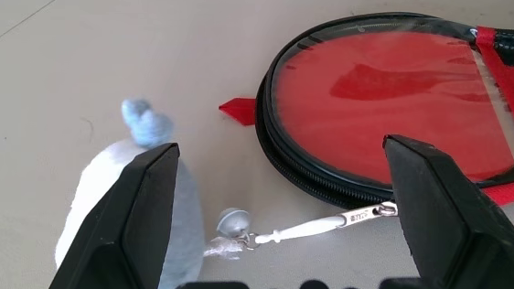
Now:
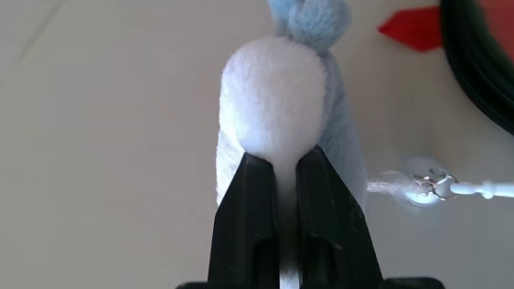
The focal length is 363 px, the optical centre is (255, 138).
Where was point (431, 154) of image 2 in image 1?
[239, 190]
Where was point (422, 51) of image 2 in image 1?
[246, 125]
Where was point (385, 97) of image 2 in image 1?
[216, 152]
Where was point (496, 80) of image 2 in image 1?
[278, 144]
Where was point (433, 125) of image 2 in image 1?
[244, 172]
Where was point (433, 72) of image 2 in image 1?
[249, 139]
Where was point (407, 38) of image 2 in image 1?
[236, 116]
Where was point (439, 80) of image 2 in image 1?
[252, 145]
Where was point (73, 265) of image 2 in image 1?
out of view
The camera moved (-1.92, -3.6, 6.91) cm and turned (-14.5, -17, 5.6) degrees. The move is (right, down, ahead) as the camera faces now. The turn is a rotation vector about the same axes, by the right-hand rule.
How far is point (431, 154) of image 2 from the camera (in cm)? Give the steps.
In image 1: (239, 190)
Lens distortion: small
With the camera's turn undone = (239, 190) rotated by (14.5, 17, -5.6) degrees = (350, 93)
Parallax in x = 350 - 431 = -81 px
Pixels from centre = 350 - 255 = 95 px
Depth = (focal length * move right - pixels from centre * move ahead) / parallax = (363 * (-1.92) - 95 * 6.91) / (-81) = (-696.96 - 656.45) / (-81) = -1353.41 / (-81) = 16.7 cm
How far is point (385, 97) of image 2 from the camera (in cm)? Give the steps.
In image 1: (216, 152)
Lens distortion: small
With the camera's turn undone = (216, 152) rotated by (14.5, 17, -5.6) degrees = (322, 56)
Parallax in x = 322 - 385 = -63 px
Pixels from centre = 322 - 255 = 67 px
Depth = (focal length * move right - pixels from centre * move ahead) / parallax = (363 * (-1.92) - 67 * 6.91) / (-63) = (-696.96 - 462.97) / (-63) = -1159.93 / (-63) = 18.4 cm
